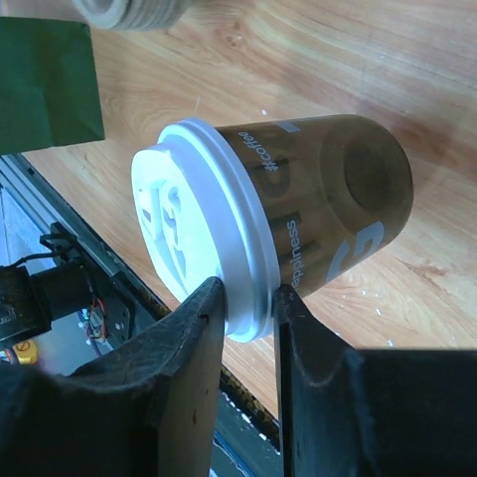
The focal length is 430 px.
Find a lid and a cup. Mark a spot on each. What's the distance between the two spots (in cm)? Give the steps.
Lid: pixel (207, 236), depth ≈ 13.4 cm
Cup: pixel (274, 201), depth ≈ 13.9 cm
Offset in the image plane ≈ 2.4 cm
Depth offset = 13.9 - 13.4 = 0.5 cm
Distance = √(offset in the image plane² + depth offset²) = √(2.4² + 0.5²) = 2.5 cm
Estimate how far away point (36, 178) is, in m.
0.612
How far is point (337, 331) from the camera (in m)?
0.292
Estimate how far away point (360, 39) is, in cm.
22.4
